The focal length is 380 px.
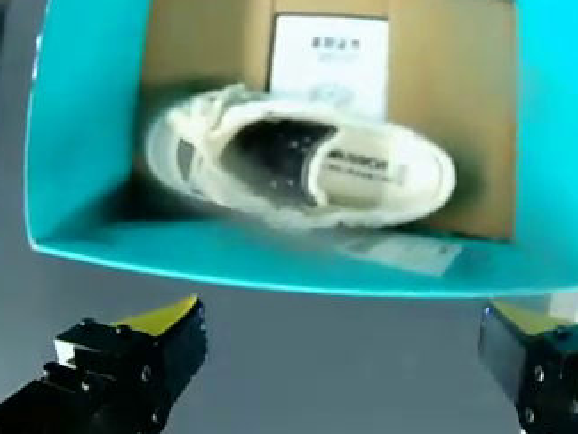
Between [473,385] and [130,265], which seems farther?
[473,385]

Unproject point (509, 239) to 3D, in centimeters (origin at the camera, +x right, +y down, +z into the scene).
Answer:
(20.7, 2.6, 31.6)

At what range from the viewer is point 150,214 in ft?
1.19

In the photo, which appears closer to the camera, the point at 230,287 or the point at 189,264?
the point at 189,264

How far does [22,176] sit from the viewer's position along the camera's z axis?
15.64 inches

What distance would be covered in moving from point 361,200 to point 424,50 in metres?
0.15

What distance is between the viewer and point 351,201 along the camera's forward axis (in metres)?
0.31

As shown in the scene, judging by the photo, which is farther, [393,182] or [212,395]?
[212,395]

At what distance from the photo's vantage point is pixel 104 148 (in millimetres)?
308

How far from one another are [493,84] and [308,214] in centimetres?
22.4

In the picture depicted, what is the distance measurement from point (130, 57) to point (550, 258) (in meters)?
0.41

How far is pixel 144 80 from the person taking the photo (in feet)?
1.16

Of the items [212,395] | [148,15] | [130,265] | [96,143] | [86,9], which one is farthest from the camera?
[212,395]

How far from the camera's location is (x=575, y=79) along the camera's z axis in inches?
8.12

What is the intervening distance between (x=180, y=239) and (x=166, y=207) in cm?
9.2

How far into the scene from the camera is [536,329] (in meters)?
0.08

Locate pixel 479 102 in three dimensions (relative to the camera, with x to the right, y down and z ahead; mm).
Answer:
(177, -106, 310)

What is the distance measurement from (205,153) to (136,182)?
0.13 metres

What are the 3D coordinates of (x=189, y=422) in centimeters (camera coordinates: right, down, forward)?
(-12.8, 25.1, 40.2)

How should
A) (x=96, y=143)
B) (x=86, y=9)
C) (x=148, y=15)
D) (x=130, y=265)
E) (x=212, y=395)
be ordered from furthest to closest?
1. (x=212, y=395)
2. (x=148, y=15)
3. (x=96, y=143)
4. (x=86, y=9)
5. (x=130, y=265)

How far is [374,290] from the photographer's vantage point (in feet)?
0.63

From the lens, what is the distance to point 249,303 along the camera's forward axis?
1.210ft

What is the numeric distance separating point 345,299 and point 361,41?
246 mm
